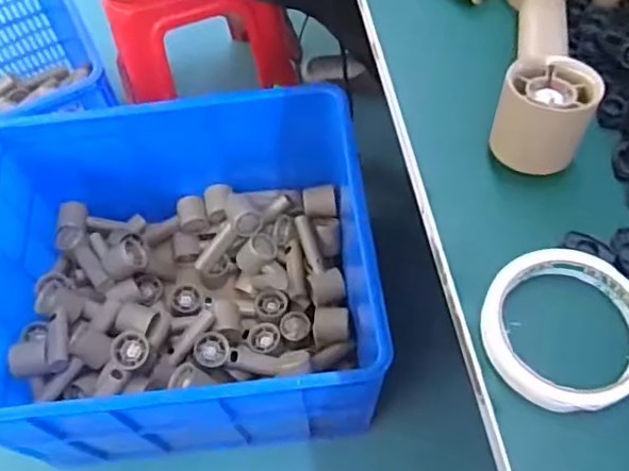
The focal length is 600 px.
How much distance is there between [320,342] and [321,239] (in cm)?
18.1

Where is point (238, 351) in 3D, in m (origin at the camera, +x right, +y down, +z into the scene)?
(-0.127, 0.194, 1.004)

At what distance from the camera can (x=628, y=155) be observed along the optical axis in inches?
16.28

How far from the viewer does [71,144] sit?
3.336 feet

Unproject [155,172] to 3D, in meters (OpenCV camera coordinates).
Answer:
(-0.300, -0.119, 1.132)

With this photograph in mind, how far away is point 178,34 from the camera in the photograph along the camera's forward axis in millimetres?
1420

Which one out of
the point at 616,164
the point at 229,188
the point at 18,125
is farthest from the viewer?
the point at 229,188

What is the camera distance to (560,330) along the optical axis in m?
0.386

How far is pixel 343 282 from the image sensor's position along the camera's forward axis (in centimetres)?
101.8

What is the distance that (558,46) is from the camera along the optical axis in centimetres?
43.3

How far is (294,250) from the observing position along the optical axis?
41.61 inches

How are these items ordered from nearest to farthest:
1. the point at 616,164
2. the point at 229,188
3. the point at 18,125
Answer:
the point at 616,164 → the point at 18,125 → the point at 229,188

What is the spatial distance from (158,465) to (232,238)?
420 mm

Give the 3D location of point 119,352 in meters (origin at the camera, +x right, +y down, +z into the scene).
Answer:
(-0.291, 0.175, 0.890)

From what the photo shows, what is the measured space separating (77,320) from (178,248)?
24.7cm

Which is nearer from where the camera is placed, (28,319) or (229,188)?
(28,319)

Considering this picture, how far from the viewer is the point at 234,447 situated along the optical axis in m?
1.028

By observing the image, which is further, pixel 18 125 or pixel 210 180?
pixel 210 180

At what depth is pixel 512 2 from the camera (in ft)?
1.637

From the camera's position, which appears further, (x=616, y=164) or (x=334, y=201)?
(x=334, y=201)

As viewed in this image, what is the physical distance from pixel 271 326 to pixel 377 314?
0.316 meters

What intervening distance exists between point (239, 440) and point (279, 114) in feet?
1.827

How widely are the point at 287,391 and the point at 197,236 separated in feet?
1.580
